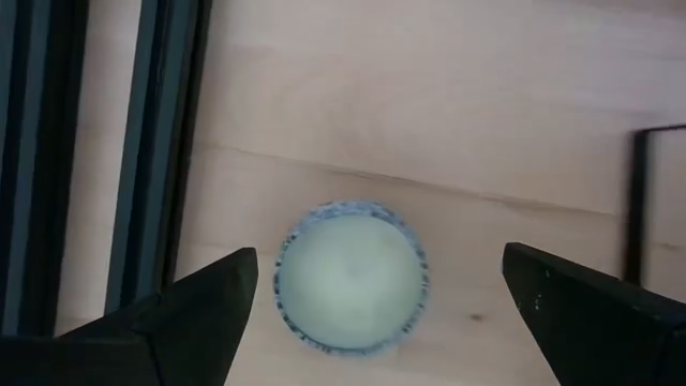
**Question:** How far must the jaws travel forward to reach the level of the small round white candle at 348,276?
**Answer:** 2.1 cm

